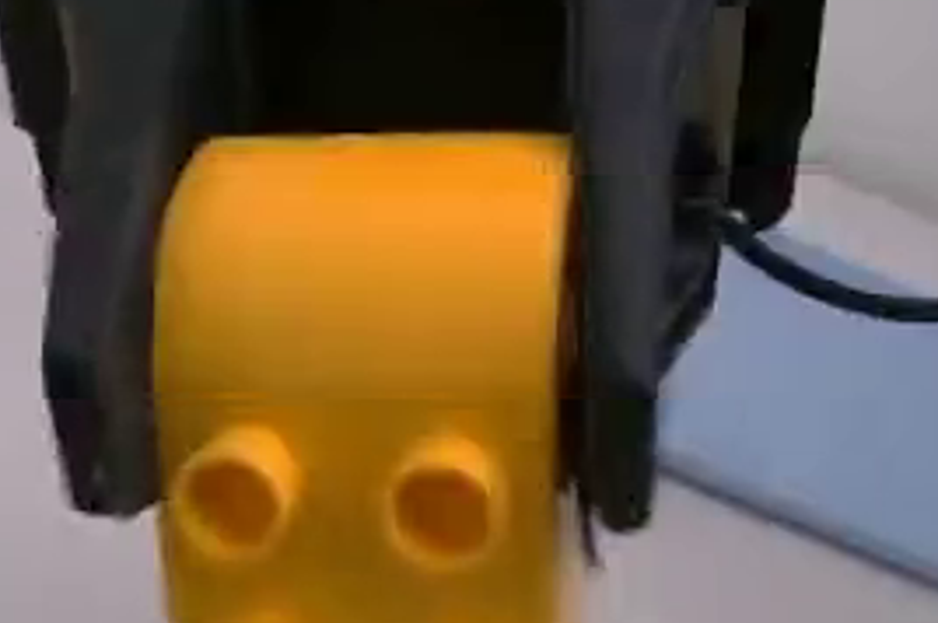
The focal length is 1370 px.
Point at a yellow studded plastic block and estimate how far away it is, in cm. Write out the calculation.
Pixel: (369, 568)
Edge pixels: (165, 492), (553, 482)
Apparent span = √((553 - 165)² + (492 - 482)²) = 388 px
Real span ≈ 2.8 cm
Distance = focal length · real span / apparent span = 1370 · 2.8 / 388 = 9.9 cm
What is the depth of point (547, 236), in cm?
9.9
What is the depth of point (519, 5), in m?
0.162
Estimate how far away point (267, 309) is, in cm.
9.9
